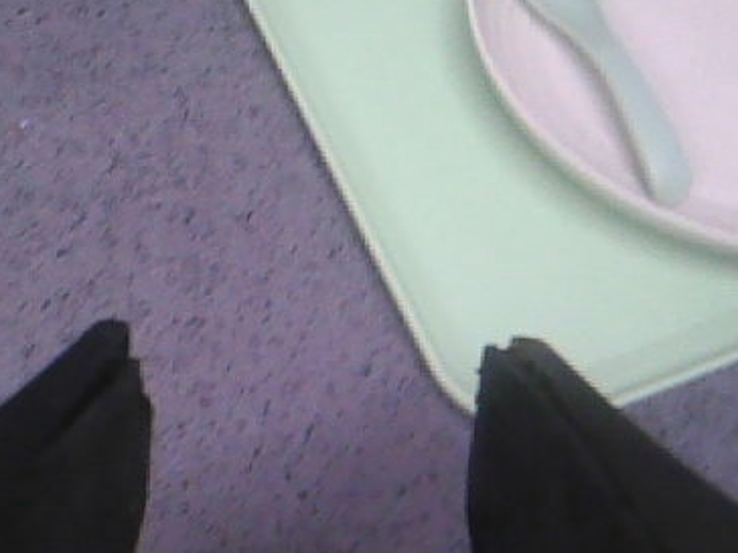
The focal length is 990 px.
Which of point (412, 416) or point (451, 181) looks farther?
point (451, 181)

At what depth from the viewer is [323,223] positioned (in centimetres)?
36.0

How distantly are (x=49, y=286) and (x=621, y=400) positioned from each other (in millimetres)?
194

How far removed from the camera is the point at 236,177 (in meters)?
0.366

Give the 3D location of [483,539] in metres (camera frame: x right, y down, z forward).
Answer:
(0.013, 0.031, 0.122)

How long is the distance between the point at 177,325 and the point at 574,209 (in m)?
0.150

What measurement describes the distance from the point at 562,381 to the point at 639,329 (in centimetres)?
25.5

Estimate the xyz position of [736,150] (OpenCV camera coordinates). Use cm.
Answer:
(14.2, -4.9, 38.9)

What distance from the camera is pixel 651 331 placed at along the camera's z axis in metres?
0.350

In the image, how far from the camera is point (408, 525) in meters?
0.314

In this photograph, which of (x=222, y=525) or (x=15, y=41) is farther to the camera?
(x=15, y=41)

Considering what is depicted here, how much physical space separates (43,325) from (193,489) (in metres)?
0.076

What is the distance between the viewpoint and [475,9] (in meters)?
0.380

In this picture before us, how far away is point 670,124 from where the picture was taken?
0.373 metres

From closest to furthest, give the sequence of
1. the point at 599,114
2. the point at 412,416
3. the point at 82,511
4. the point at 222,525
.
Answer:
the point at 82,511
the point at 222,525
the point at 412,416
the point at 599,114

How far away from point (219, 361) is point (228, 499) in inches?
1.76

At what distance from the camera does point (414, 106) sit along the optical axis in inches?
15.22

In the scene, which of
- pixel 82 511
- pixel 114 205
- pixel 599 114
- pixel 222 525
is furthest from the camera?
pixel 599 114

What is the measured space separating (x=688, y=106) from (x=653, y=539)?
34.5cm

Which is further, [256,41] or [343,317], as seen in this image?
[256,41]

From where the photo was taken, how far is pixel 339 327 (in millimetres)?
342

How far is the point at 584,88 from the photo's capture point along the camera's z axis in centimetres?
39.4

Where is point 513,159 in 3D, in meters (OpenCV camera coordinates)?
(0.055, -0.045, 0.378)
